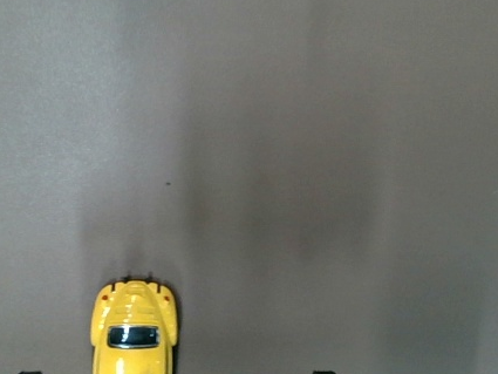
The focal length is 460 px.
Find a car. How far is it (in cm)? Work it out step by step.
Pixel: (132, 373)
Endpoints: (91, 369), (173, 372)
Size in pixels = sqrt((173 - 91)^2 + (372 - 369)^2) = 82 px
True size: about 4.3 cm
Distance = focal length * true size / size in pixels = 460 * 4.3 / 82 = 24.1 cm
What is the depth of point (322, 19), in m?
0.238
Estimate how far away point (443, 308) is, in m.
0.279
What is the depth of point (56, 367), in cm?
26.0
